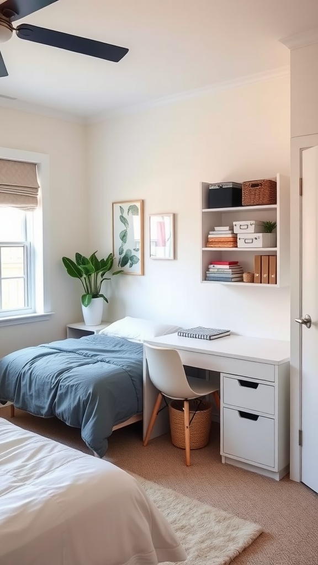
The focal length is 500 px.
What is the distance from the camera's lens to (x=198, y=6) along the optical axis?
2637mm

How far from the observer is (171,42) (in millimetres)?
3102

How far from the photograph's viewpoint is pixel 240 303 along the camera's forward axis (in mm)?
3900

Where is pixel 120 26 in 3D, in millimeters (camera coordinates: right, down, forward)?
(-226, -1484, 2885)

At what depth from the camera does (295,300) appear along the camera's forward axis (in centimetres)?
297

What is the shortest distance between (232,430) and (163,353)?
25.9 inches

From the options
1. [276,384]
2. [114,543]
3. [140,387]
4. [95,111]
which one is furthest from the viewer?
[95,111]

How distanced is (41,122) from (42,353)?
219 centimetres

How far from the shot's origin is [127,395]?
3416mm

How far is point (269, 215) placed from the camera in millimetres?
3658

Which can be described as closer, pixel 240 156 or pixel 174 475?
pixel 174 475

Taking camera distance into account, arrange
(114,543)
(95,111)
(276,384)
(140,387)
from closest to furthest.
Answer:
(114,543) → (276,384) → (140,387) → (95,111)

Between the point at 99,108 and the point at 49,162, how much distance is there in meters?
0.69

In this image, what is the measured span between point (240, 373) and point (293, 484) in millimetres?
718

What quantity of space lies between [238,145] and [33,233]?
211 centimetres

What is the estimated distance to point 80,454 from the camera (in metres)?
1.97

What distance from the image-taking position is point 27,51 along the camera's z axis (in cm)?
323

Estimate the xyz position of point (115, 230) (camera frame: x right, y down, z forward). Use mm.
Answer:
(-423, -510, 4859)

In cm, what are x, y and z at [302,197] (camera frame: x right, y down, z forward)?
(84, -50, 292)

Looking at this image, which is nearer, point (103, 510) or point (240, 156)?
point (103, 510)

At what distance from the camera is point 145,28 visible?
2.90m

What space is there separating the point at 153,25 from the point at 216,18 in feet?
1.18

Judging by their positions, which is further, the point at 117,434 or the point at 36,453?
the point at 117,434
